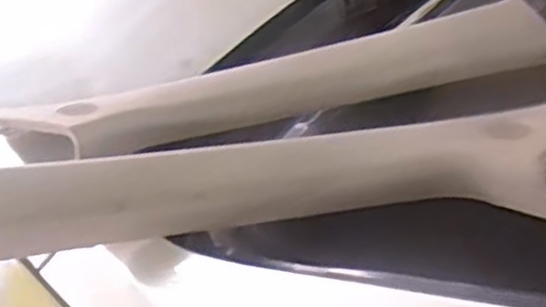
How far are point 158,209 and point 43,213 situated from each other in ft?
0.310

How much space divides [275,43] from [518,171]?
52.1 centimetres

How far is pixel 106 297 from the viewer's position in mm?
633

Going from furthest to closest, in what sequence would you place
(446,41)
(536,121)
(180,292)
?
(446,41) > (536,121) > (180,292)

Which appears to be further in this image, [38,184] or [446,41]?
[446,41]

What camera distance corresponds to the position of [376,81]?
77.9cm

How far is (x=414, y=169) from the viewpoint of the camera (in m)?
0.635

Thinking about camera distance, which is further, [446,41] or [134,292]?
[446,41]

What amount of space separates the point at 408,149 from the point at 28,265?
15.17 inches

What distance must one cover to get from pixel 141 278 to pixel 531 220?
325 millimetres

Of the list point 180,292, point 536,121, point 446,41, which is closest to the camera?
point 180,292

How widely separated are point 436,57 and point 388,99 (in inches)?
2.60

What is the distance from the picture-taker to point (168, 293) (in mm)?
585

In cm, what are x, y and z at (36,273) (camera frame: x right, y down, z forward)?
(-23.2, 11.8, 71.1)

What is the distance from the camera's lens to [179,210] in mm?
621

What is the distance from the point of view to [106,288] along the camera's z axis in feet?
2.079

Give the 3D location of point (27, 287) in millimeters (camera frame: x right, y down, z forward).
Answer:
(-241, 131, 712)

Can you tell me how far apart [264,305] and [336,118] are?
1.027 ft

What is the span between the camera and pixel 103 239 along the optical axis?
61.9cm

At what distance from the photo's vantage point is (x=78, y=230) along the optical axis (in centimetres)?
61.2

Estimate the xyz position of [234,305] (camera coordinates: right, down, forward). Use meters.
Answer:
(-0.029, 0.112, 0.536)

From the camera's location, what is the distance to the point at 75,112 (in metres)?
0.757

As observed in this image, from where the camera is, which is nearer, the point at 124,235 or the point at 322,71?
the point at 124,235
